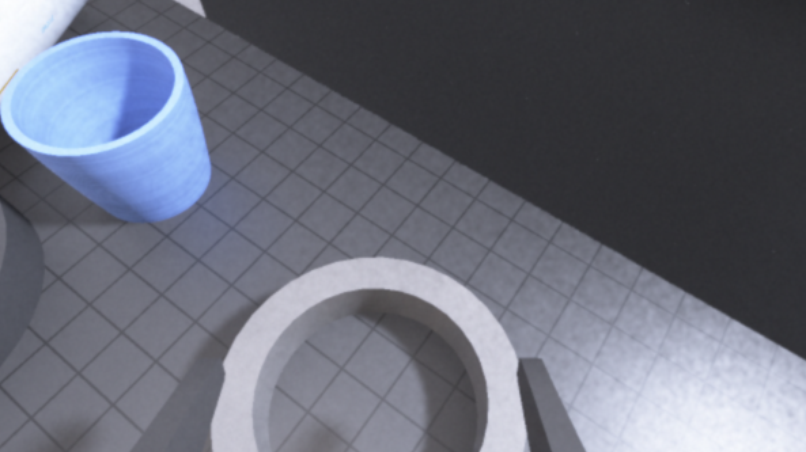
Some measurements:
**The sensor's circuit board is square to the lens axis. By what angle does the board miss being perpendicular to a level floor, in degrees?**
Around 59 deg

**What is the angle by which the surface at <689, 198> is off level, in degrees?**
Around 90 deg

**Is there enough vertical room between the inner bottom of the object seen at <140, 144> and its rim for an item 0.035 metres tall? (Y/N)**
Y

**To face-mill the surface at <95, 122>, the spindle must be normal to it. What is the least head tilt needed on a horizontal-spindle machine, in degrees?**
Around 8 deg

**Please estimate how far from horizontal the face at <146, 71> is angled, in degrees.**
Around 84 deg

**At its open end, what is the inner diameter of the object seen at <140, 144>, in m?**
Around 0.056 metres

